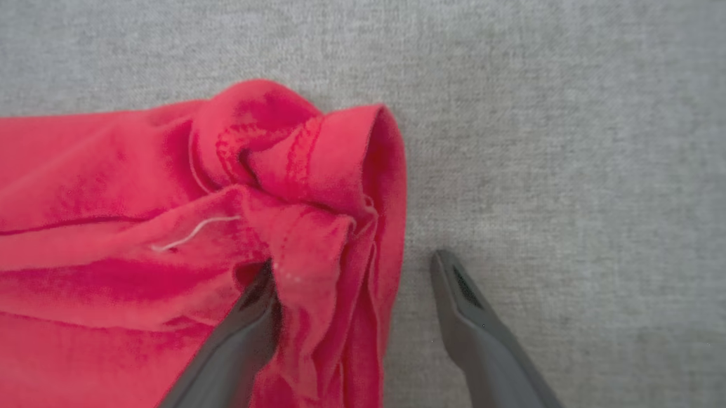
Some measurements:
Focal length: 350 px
At what distance from the camera does the spot at (595, 359) appear in millimeters?
87
The spot at (312, 279) is how far from the camera in millimeters?
81
Depth to the spot at (702, 256), please. [millimeters]
86
Depth estimate for the spot at (582, 406), please. [millimeters]
86
Along the viewing direction, how far away is the spot at (107, 252) in millimeters?
98
In the actual world, the spot at (107, 252) is how far from the spot at (554, 180) in millimeters?
129
